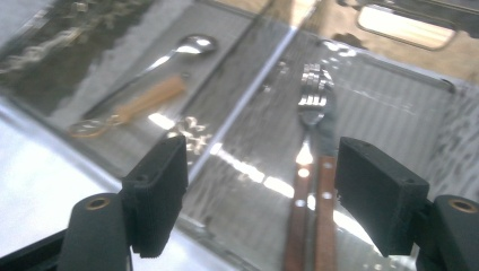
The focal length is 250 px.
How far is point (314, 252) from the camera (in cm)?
20.1
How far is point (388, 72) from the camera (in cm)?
27.0
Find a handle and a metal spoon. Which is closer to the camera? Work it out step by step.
Handle: pixel (170, 87), depth ~ 26.9 cm
Metal spoon: pixel (197, 43), depth ~ 31.2 cm
Depths: 26.9 < 31.2
Closer to the camera: handle
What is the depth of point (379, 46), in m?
0.271
